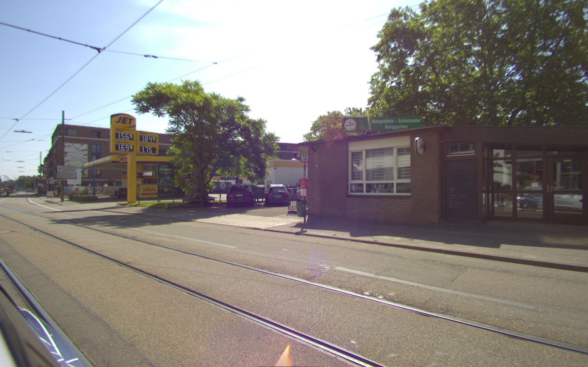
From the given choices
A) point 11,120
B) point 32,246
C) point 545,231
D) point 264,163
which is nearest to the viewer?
point 32,246

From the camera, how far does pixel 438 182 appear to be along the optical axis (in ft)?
35.1

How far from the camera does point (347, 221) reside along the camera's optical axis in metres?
12.7

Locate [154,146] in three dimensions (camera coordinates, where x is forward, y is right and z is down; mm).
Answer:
(29356, -12987, -3420)

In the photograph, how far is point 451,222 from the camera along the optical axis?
10.6 metres

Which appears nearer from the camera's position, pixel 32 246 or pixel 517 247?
pixel 517 247

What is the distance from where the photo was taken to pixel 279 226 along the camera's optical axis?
40.4 ft

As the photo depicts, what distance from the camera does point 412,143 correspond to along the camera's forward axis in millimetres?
11252

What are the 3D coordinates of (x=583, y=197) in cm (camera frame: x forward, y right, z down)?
(1066, 1025, 51)

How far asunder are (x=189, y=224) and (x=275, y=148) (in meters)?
13.3

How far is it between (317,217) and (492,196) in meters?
6.88

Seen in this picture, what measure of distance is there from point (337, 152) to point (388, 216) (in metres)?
3.51

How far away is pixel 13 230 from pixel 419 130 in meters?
15.2

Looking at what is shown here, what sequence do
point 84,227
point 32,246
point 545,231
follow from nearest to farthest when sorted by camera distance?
point 32,246 → point 545,231 → point 84,227

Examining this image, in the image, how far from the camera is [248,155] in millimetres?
21512

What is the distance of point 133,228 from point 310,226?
271 inches

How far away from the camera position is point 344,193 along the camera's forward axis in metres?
13.2

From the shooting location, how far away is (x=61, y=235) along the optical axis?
1011 centimetres

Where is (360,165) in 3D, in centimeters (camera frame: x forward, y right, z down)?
(1323, 306, -71)

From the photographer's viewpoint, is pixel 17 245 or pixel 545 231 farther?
pixel 545 231

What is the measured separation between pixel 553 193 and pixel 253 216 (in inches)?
479

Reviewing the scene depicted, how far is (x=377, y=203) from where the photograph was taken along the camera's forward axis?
12.2 m

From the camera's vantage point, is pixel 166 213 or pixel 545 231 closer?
pixel 545 231
